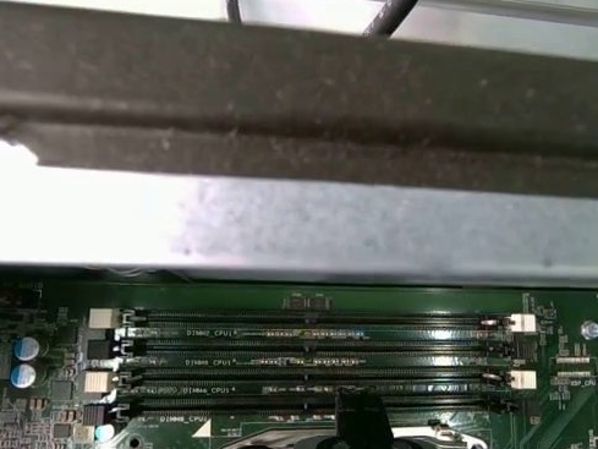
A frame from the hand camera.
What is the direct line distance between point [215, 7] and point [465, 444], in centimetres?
21.7 centimetres or so.
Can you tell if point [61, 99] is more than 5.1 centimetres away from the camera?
No
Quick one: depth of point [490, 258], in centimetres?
Approximately 3.8 centimetres.
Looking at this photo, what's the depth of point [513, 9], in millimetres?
Roughly 244 millimetres from the viewpoint.
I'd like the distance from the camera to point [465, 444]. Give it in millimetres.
179 millimetres.
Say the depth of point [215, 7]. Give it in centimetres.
It's about 22.9 centimetres away.
